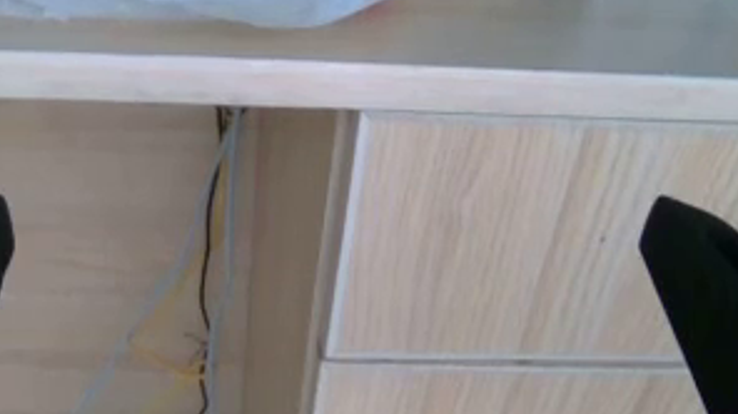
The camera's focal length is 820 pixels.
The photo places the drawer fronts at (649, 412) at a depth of 49.7 cm.
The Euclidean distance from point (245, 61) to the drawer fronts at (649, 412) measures 33.2 cm.
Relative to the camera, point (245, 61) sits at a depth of 31.6 cm.
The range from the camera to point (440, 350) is 43.8 cm.
